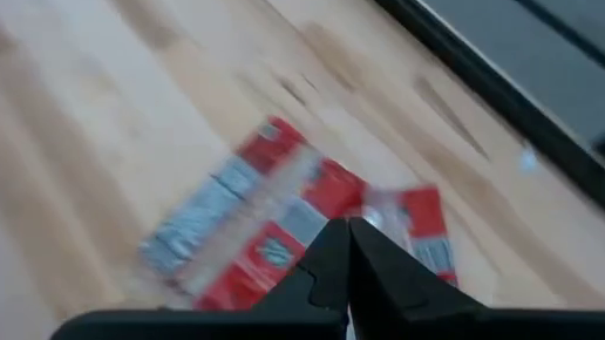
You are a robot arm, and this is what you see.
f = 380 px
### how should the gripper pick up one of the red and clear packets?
pinch it gently by an edge so the thin packaging doesn't get crushed or torn.

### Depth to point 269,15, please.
Roughly 40.6 centimetres.

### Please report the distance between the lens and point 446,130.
Roughly 36.6 centimetres.

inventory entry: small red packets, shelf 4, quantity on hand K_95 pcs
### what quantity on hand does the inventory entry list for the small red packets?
the entry lists K_95 pcs on hand.

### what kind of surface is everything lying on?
it's all on a light wooden surface with visible grain.

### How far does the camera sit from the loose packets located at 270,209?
Roughly 31.8 centimetres.

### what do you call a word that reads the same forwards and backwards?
it's called a palindrome, like the word level.

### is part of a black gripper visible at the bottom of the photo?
yes, it is

